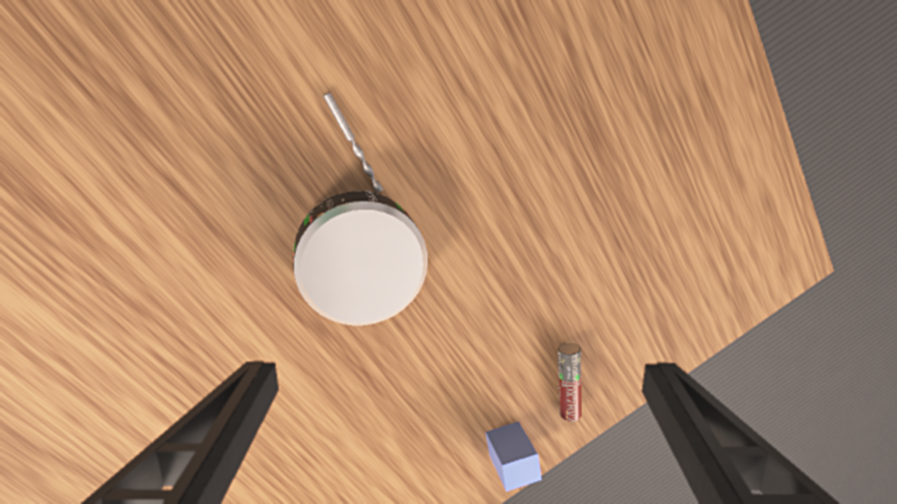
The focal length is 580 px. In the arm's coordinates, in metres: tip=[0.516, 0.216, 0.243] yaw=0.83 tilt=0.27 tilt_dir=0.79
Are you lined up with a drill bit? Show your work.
Drill bit: at (351, 139)
Where the gripper would land: (337, 128)
Gap right in the image ≈ 0.007 m
Gap up in the image ≈ -0.007 m
Image right, in the arm's axes = (cos(yaw), sin(yaw)) = (cos(0.83), sin(0.83)) = (0.675, 0.738)
Image up, in the arm's axes = (-sin(yaw), cos(yaw)) = (-0.738, 0.675)
Move = gap right × image right + gap up × image up = 0.007 × (0.675, 0.738) + (-0.007) × (-0.738, 0.675) = (0.010, 0.000) m
Target = tip + move = (0.516, 0.216) + (0.010, 0.000) = (0.526, 0.216) m
Length of the move = √(0.010² + 0.000²) = 0.010 m
Lined up (within 0.02 m)? 0.010 < 0.02, so yes
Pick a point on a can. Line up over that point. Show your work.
Can: at (359, 258)
Where the gripper would land: (337, 128)
Gap right in the image ≈ 0.006 m
Gap up in the image ≈ -0.076 m
Image right, in the arm's axes = (cos(yaw), sin(yaw)) = (cos(0.83), sin(0.83)) = (0.675, 0.738)
Image up, in the arm's axes = (-sin(yaw), cos(yaw)) = (-0.738, 0.675)
Move = gap right × image right + gap up × image up = 0.006 × (0.675, 0.738) + (-0.076) × (-0.738, 0.675) = (0.060, -0.047) m
Target = tip + move = (0.516, 0.216) + (0.060, -0.047) = (0.576, 0.169) m
Length of the move = √(0.060² + (-0.047)²) = 0.076 m
Already lined up (within 0.02 m)? 0.076 ≥ 0.02, so no
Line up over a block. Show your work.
Block: at (513, 455)
Where the gripper would land: (337, 128)
Gap right in the image ≈ 0.115 m
Gap up in the image ≈ -0.254 m
Image right, in the arm's axes = (cos(yaw), sin(yaw)) = (cos(0.83), sin(0.83)) = (0.675, 0.738)
Image up, in the arm's axes = (-sin(yaw), cos(yaw)) = (-0.738, 0.675)
Move = gap right × image right + gap up × image up = 0.115 × (0.675, 0.738) + (-0.254) × (-0.738, 0.675) = (0.265, -0.087) m
Target = tip + move = (0.516, 0.216) + (0.265, -0.087) = (0.781, 0.129) m
Length of the move = √(0.265² + (-0.087)²) = 0.279 m
Already lined up (within 0.02 m)? 0.279 ≥ 0.02, so no
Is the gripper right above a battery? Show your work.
Battery: at (569, 381)
Where the gripper would land: (337, 128)
Gap right in the image ≈ 0.168 m
Gap up in the image ≈ -0.206 m
Image right, in the arm's axes = (cos(yaw), sin(yaw)) = (cos(0.83), sin(0.83)) = (0.675, 0.738)
Image up, in the arm's axes = (-sin(yaw), cos(yaw)) = (-0.738, 0.675)
Move = gap right × image right + gap up × image up = 0.168 × (0.675, 0.738) + (-0.206) × (-0.738, 0.675) = (0.265, -0.015) m
Target = tip + move = (0.516, 0.216) + (0.265, -0.015) = (0.781, 0.201) m
Length of the move = √(0.265² + (-0.015)²) = 0.265 m
Lined up (within 0.02 m)? 0.265 ≥ 0.02, so no
